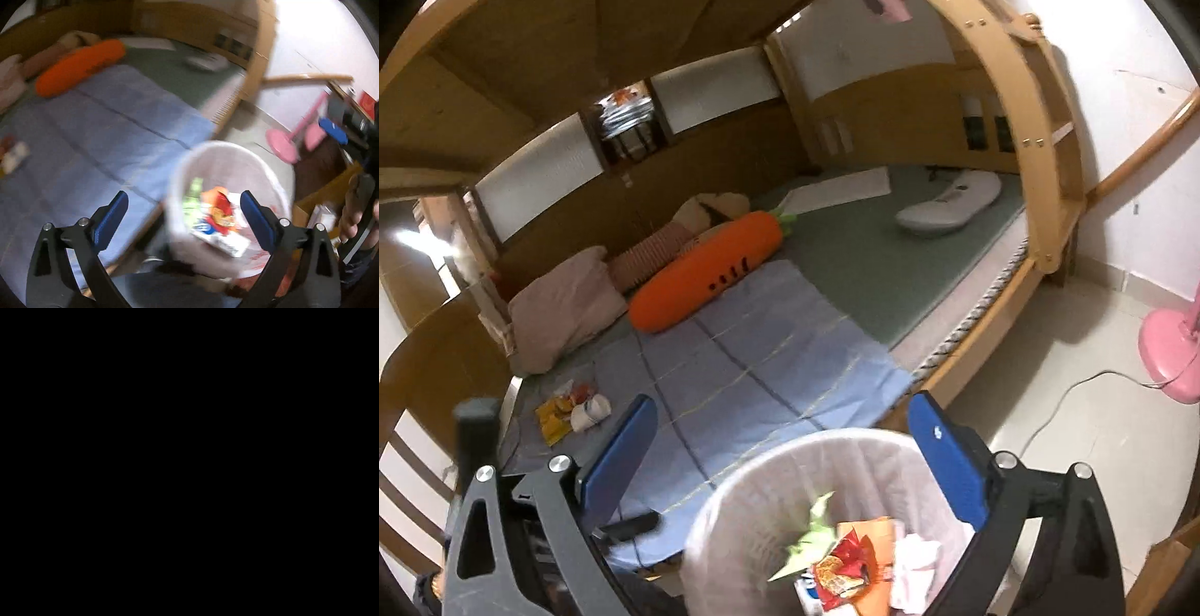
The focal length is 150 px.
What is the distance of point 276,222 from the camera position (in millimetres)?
67

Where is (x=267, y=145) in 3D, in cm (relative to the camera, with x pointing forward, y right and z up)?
(107.7, 70.0, 6.4)

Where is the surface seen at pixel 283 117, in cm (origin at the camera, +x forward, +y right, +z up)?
(114.7, 97.7, 35.1)

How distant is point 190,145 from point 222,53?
1.093 metres

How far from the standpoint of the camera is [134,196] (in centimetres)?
26.9

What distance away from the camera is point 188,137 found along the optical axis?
1.282 ft

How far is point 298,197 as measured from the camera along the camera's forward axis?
763 millimetres

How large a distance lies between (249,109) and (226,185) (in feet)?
3.909

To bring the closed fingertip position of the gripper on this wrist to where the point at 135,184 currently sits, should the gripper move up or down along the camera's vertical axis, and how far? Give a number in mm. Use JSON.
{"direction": "down", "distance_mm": 29}

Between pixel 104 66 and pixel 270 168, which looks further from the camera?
pixel 270 168

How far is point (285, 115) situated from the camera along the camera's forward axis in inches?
44.52

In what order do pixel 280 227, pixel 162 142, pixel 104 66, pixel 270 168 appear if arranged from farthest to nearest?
pixel 270 168
pixel 104 66
pixel 162 142
pixel 280 227

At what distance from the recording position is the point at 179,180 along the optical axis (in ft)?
0.734

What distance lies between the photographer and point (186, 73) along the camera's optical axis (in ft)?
2.152

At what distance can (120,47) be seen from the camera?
540mm

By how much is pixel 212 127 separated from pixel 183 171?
0.801 feet

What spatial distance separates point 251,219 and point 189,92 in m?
0.534

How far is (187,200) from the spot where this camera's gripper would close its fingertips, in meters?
0.215

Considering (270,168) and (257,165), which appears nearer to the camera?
(257,165)

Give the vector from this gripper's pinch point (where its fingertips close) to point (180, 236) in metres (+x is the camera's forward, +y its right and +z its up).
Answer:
(0.042, -0.005, -0.077)

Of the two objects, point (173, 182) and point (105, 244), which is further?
point (173, 182)

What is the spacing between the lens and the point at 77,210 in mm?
214

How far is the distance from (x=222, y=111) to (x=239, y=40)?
0.863 metres

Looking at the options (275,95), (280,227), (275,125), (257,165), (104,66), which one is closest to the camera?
(280,227)

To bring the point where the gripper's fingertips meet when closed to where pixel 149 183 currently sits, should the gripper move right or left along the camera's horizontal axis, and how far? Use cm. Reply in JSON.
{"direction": "left", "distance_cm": 7.1}

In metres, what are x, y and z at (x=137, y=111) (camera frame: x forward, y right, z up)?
(0.407, -0.138, 0.122)

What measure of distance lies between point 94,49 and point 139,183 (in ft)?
1.973
